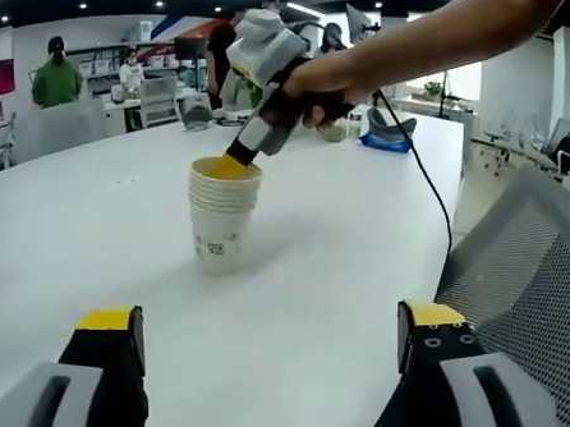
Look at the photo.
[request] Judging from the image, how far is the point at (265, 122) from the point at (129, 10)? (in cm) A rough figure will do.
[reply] 594 cm
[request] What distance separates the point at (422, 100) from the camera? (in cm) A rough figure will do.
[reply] 337 cm
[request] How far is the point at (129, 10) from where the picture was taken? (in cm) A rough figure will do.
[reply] 357 cm
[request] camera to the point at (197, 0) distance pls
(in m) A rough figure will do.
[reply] 4.19 m
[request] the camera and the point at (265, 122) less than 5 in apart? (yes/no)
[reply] No
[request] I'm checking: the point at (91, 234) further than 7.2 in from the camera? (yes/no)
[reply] Yes
